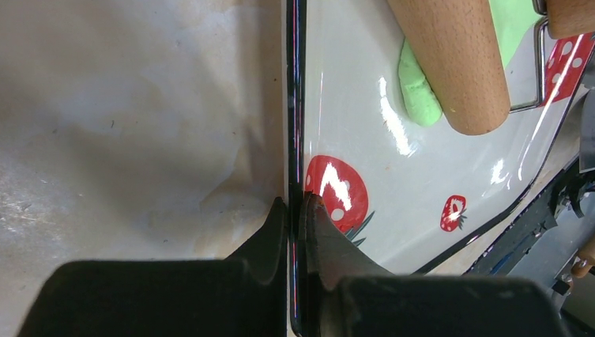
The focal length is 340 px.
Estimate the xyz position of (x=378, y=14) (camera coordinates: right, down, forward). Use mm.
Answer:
(33, -62, 135)

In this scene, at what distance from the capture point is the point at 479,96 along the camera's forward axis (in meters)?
0.147

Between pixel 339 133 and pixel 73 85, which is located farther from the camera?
pixel 339 133

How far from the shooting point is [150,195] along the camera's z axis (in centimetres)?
11.8

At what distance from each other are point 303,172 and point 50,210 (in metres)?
0.090

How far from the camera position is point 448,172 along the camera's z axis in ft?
0.751

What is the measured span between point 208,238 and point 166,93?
63 mm

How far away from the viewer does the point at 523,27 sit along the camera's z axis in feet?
0.640

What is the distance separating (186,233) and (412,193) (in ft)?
0.463

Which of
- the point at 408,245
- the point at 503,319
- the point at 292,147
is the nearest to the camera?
the point at 503,319

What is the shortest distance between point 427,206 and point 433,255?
6.9cm

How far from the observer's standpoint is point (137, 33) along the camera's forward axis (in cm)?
9.3

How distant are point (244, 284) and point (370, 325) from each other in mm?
13

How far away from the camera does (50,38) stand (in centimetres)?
8.3

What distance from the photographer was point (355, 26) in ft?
0.432

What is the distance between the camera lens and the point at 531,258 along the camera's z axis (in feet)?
1.667

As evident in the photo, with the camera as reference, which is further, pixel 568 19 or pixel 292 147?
pixel 568 19

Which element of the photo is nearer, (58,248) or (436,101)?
(58,248)

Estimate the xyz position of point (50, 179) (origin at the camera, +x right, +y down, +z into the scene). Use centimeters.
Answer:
(-7.1, 0.3, 9.8)

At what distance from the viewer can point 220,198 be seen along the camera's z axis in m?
0.135

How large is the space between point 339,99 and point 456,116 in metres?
0.060

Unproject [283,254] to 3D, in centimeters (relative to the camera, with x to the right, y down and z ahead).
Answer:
(-0.4, 2.3, 9.1)

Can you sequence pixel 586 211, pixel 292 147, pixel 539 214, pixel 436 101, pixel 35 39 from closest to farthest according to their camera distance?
1. pixel 35 39
2. pixel 292 147
3. pixel 436 101
4. pixel 539 214
5. pixel 586 211
